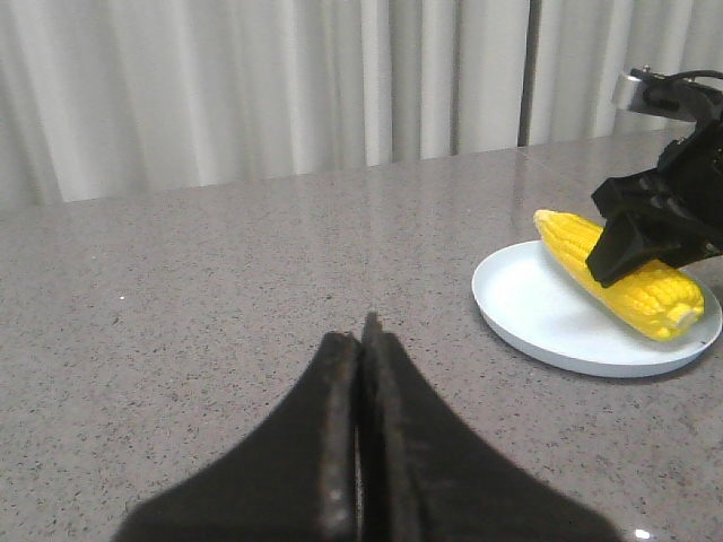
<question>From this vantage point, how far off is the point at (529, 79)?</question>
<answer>About 83.8 centimeters</answer>
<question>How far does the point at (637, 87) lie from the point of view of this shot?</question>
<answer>About 39.7 centimeters</answer>
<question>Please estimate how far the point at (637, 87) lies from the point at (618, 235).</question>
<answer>About 10.7 centimeters</answer>
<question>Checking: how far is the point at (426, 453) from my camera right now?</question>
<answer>About 7.3 centimeters</answer>
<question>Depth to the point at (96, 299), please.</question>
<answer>About 50.5 centimeters</answer>
